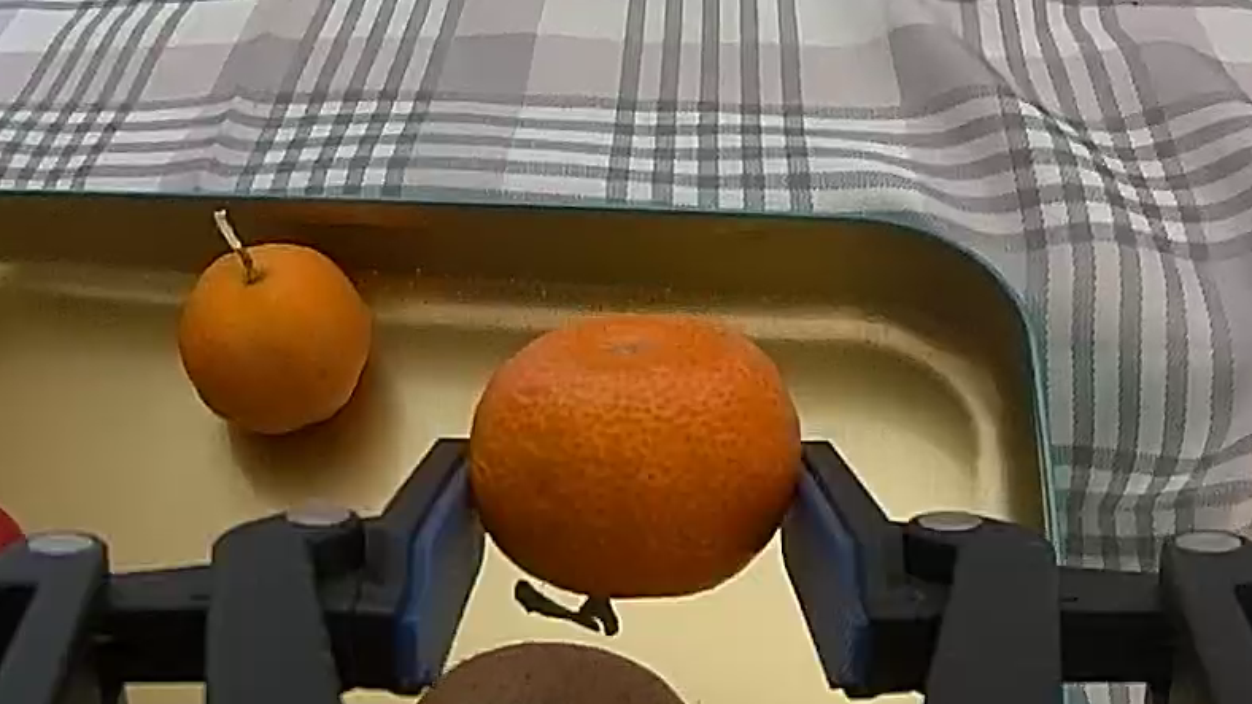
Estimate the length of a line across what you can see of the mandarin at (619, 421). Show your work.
Physical size ≈ 3.6 cm
Edges: (577, 316), (691, 595)
Size in pixels = √((691 - 577)² + (595 - 316)²) = 301 px
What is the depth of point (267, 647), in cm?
7.5
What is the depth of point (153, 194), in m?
0.29
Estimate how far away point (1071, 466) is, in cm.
25.1
